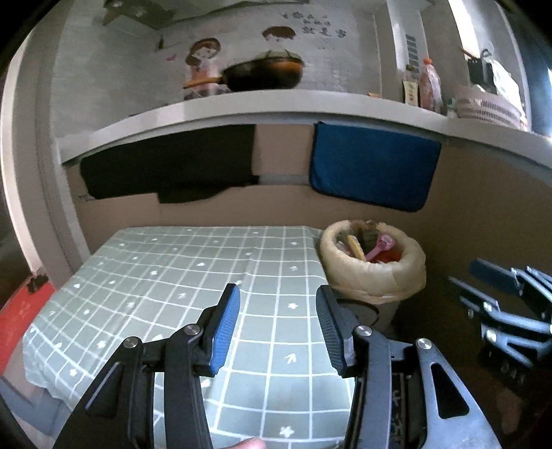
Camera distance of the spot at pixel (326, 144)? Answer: about 46 cm
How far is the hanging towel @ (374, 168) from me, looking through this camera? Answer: about 48 cm
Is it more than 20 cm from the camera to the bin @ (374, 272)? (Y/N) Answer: Y
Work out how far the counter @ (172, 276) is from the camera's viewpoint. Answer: about 37 cm
